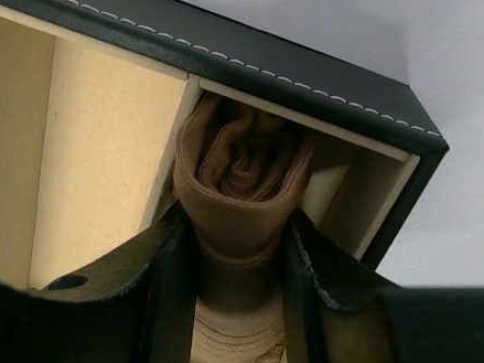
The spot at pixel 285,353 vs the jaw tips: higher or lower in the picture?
lower
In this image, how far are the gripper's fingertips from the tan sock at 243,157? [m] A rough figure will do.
0.03 m
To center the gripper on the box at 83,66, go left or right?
left
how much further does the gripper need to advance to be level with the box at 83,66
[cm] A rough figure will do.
4 cm
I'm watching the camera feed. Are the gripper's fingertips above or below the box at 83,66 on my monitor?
below
